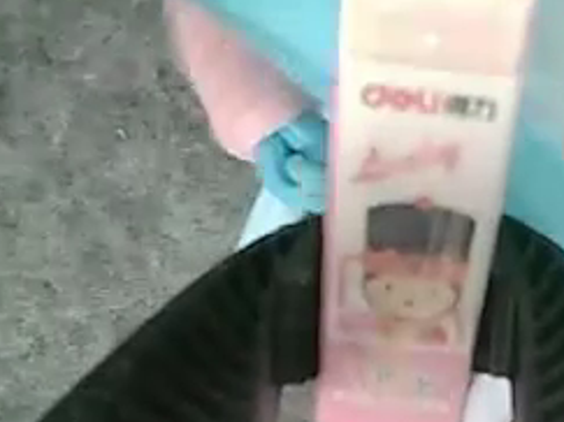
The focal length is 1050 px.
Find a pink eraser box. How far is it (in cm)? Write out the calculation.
Pixel: (416, 202)
Edges: (329, 162), (501, 189)
Apparent size = sqrt((501 - 329)^2 + (189 - 162)^2) = 174 px
True size: about 1.8 cm
Depth = focal length * true size / apparent size = 1050 * 1.8 / 174 = 10.9 cm
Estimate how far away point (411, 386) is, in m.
0.12
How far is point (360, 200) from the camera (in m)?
0.11
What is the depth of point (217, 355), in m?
0.10
